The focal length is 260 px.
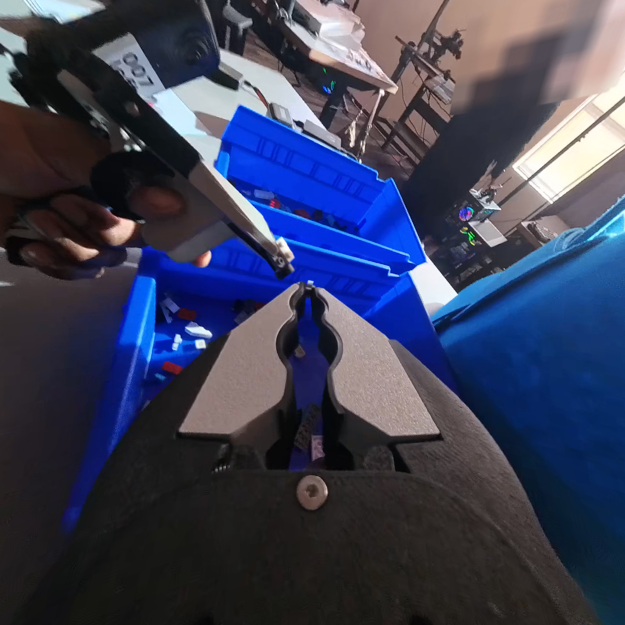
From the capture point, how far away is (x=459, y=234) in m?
2.128

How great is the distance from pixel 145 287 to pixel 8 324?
10.9 centimetres

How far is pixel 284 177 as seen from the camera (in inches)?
17.66

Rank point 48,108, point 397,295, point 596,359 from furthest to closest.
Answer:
point 397,295, point 596,359, point 48,108

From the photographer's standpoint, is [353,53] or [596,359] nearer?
[596,359]

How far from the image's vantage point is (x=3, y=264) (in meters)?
0.232

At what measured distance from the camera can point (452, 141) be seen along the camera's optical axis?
1.297 metres

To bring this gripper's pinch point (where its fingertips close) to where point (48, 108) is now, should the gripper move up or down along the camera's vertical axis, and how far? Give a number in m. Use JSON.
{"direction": "up", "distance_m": 0.113}

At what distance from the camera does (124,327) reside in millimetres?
200

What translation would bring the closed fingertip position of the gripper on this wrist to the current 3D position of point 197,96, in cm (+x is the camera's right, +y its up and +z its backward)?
(-23.0, 41.7, -37.2)

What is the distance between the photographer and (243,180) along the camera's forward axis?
444 mm

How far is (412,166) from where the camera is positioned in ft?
12.156

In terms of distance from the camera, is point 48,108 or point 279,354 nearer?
point 279,354

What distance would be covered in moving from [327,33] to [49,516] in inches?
76.19

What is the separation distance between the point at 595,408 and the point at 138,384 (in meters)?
0.353

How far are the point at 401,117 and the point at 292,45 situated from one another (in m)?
2.618

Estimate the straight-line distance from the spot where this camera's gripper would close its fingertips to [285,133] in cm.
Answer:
35.9

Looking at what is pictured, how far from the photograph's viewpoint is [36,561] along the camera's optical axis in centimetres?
16.0

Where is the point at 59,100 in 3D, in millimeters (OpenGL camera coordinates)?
(-153, 128, -158)

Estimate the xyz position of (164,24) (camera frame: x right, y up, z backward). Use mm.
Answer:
(-92, 180, -163)

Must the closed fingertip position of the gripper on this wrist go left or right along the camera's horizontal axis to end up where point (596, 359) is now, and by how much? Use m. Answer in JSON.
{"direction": "right", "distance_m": 0.206}

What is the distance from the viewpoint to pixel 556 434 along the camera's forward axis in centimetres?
21.9

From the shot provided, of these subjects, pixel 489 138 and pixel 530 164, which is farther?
pixel 530 164

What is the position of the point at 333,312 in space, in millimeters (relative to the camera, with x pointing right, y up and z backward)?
(9, 0, -111)

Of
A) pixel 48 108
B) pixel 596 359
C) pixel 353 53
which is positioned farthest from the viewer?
pixel 353 53

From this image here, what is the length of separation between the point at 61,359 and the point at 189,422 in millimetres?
231

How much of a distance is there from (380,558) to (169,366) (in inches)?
9.58
